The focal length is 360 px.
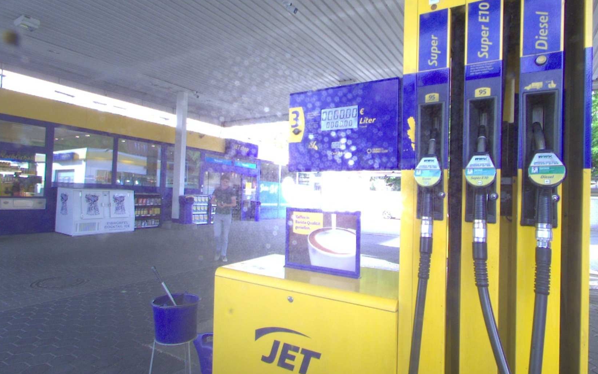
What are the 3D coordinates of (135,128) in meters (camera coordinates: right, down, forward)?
(-5.39, -1.84, 11.51)

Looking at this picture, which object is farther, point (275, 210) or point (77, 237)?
point (275, 210)

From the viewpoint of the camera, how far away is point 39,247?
746 centimetres

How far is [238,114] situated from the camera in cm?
1564

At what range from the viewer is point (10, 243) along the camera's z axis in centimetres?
755

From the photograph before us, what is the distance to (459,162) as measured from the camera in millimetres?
1247

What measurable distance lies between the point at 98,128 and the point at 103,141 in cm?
282

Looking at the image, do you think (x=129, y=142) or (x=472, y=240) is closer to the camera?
(x=472, y=240)

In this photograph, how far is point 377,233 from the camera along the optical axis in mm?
15163

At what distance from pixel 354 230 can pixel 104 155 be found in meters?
11.7

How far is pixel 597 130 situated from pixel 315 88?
896 mm

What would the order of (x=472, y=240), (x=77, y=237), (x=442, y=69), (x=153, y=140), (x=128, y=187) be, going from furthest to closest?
(x=153, y=140), (x=128, y=187), (x=77, y=237), (x=472, y=240), (x=442, y=69)

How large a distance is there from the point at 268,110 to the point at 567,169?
559 inches

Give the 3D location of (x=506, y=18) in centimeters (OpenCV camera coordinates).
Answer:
(70, -55, 124)

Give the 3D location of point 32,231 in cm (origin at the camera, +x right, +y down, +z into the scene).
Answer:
(-700, 112, 908)

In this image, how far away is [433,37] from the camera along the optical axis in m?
1.40

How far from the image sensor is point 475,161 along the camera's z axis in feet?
3.87

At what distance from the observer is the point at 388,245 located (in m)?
11.3

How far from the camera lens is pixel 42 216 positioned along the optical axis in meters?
9.30

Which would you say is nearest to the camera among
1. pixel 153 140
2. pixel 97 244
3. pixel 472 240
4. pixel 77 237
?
pixel 472 240

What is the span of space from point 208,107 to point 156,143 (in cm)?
311

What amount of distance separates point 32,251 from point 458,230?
8.81 m

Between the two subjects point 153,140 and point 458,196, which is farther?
point 153,140
